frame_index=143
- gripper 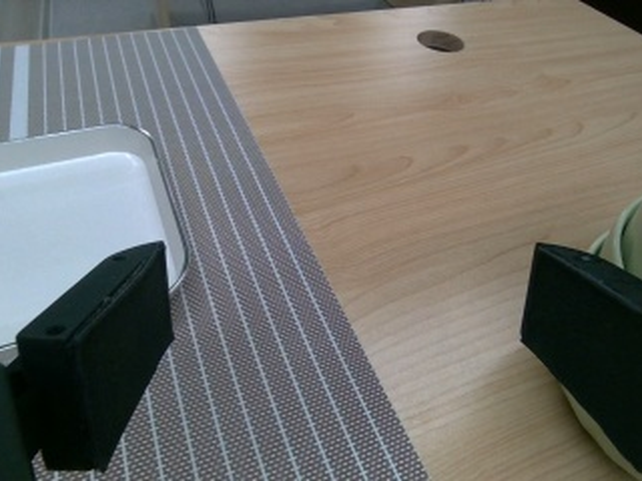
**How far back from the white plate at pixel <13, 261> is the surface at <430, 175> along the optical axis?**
79 mm.

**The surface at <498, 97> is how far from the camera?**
388 mm.

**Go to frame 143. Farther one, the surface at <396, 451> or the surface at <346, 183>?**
The surface at <346, 183>.

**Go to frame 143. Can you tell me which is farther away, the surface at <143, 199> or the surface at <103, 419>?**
The surface at <143, 199>.

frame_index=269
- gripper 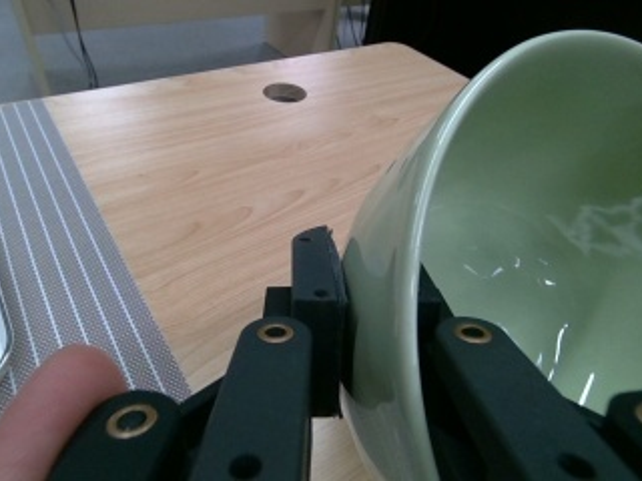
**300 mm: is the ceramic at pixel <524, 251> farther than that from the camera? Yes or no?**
No.

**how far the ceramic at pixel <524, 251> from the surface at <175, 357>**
187 mm.

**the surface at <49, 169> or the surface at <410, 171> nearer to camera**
The surface at <410, 171>.

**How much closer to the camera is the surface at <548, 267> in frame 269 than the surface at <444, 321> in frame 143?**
64 mm.

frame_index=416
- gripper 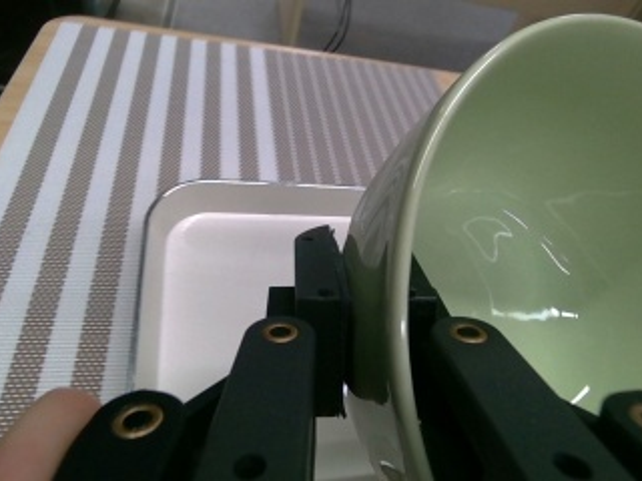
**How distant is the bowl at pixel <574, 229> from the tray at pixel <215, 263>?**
154 mm.

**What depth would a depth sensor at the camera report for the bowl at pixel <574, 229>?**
165 mm.

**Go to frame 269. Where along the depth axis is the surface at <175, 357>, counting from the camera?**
243 mm.

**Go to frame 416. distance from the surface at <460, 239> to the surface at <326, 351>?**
100 mm.

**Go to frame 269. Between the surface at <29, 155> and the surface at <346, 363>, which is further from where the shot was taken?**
The surface at <29, 155>.

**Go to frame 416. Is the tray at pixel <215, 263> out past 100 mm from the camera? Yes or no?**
Yes.

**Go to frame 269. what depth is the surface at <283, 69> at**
539 mm.

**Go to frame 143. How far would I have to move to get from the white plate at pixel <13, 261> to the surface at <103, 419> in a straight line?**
214 mm.

